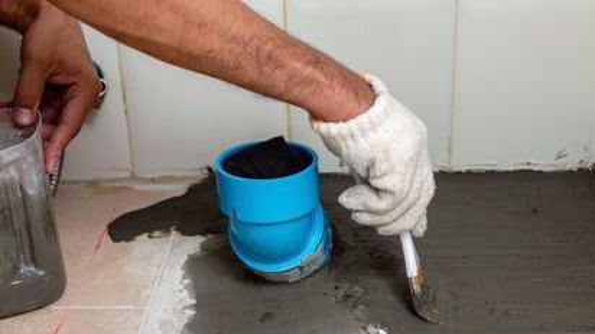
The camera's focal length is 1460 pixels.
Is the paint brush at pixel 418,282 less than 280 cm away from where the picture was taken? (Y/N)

Y

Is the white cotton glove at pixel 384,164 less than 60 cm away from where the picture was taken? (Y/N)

N

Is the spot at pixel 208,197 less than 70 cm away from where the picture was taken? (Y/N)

N

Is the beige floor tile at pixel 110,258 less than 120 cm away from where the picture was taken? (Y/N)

N

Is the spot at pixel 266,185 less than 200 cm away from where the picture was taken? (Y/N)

Y

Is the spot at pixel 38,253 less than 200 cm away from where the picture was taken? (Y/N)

Y

